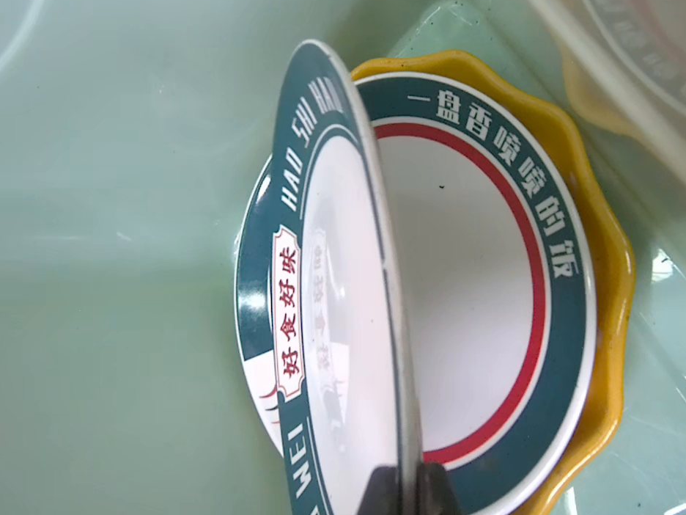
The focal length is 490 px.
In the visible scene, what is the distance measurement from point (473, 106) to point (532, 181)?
0.113ft

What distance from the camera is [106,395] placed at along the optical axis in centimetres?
22.2

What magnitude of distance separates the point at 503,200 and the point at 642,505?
11.7 centimetres

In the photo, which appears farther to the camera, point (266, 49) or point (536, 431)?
point (266, 49)

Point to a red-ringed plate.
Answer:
(462, 307)

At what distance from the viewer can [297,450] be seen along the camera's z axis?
0.632ft

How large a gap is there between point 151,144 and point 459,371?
0.528 ft

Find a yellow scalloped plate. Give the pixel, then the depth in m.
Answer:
[604, 323], 0.159 m

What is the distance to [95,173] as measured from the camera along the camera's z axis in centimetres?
22.5

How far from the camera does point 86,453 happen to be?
209mm

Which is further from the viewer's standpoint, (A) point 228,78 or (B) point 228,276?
(B) point 228,276

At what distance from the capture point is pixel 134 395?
22.8cm

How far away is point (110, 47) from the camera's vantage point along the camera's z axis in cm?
18.5

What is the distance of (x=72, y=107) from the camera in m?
0.20

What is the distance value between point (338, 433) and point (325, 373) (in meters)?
0.02

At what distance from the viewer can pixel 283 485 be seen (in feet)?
0.80

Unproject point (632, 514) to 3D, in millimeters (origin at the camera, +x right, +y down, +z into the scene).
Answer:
(109, 89, 179)

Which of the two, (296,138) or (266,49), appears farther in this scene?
(266,49)

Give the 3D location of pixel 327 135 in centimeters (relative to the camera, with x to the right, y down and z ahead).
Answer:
(-0.3, -3.3, 13.8)
